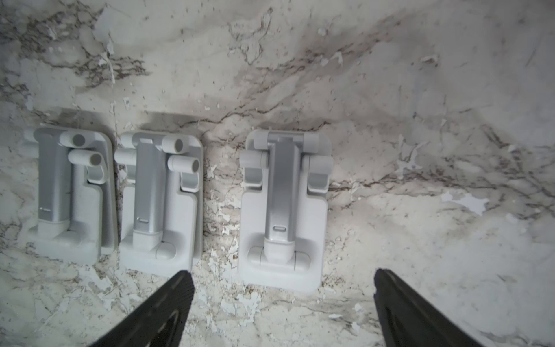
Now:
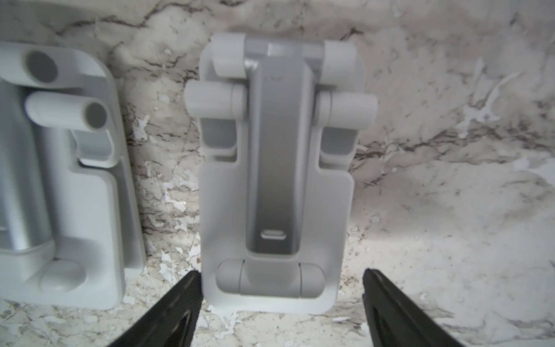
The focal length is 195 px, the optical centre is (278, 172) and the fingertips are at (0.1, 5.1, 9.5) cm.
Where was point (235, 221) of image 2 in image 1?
[259, 225]
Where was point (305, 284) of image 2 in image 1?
[297, 263]
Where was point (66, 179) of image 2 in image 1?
[174, 197]
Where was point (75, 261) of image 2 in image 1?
[171, 244]
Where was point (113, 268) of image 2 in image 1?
[189, 251]
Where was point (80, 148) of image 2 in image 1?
[182, 181]
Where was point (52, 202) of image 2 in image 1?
[165, 209]
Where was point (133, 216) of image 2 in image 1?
[200, 222]
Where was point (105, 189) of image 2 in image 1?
[192, 203]
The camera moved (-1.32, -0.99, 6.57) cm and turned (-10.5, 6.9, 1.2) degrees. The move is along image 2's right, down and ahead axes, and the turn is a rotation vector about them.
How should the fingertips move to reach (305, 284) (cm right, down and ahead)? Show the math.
In image 1: (297, 263)
Lens distortion: small
With the camera's turn undone = (297, 263) rotated by (10.5, -6.9, -1.2) degrees = (274, 222)
Disparity in y = 222 - 284 = -62 px
Pixels from centre = 222 - 172 = 50 px
Depth = (focal length * move down - pixels from centre * move ahead) / disparity = (195 * (-0.99) - 50 * 6.57) / (-62) = (-193.05 - 328.5) / (-62) = -521.55 / (-62) = 8.4 cm
Right of the camera: about 1.2 cm
Down from the camera: about 4.5 cm
From the fingertips = (right, down, depth) - fingertips = (1.2, 4.5, 8.4) - (0.1, 5.1, 9.5) = (1.1, -0.6, -1.1) cm
Is that point where the fingertips would close? yes
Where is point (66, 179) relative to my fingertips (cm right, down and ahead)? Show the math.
In image 1: (174, 197)
Lens distortion: small
With the camera's turn undone = (174, 197) rotated by (10.5, -6.9, -1.2) degrees = (143, 164)
Disparity in x = 143 - 66 = 77 px
Pixels from centre = 143 - 278 = -135 px
Depth = (focal length * move right - pixels from centre * move ahead) / disparity = (195 * (-1.32) - (-135) * 6.57) / 77 = (-257.4 - (-886.95)) / 77 = 629.55 / 77 = 8.2 cm
Right of the camera = (x - centre x) * depth / focal length = (66 - 278) * 8.2 / 195 = -8.9 cm
Down from the camera = (y - centre y) * depth / focal length = (179 - 172) * 8.2 / 195 = 0.3 cm
From the fingertips = (right, down, depth) - fingertips = (-8.9, 0.3, 8.2) - (0.1, 5.1, 9.5) = (-9.0, -4.8, -1.3) cm
Is that point where the fingertips would close? no
